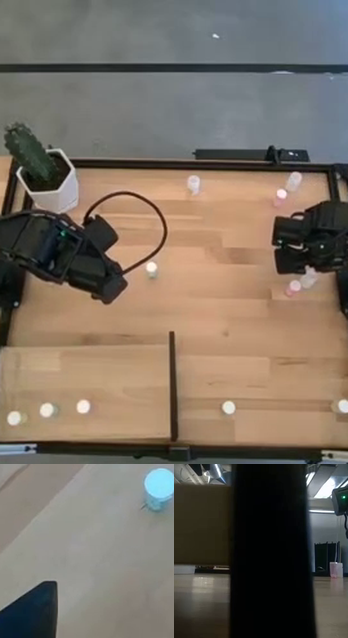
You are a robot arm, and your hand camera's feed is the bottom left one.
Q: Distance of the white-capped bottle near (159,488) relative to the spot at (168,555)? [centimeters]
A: roughly 8.1 cm
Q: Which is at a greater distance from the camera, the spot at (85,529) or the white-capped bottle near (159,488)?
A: the spot at (85,529)
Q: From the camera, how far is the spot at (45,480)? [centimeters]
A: roughly 39.1 cm
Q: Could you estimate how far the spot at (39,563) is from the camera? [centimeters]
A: roughly 38.2 cm
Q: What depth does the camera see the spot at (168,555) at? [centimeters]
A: roughly 36.5 cm
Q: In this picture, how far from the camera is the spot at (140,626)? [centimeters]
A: roughly 36.1 cm
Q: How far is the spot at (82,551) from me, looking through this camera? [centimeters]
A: roughly 37.7 cm
